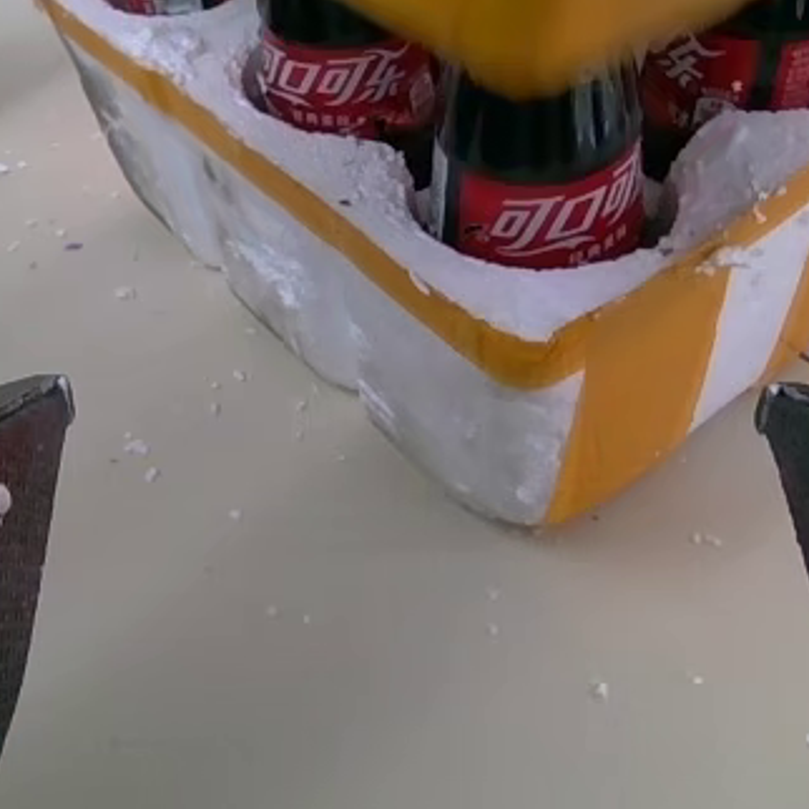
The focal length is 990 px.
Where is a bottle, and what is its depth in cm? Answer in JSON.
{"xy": [782, 54], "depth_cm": 24.0}
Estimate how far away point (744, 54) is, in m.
0.24
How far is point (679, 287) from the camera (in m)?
0.22
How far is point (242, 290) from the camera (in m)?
0.34
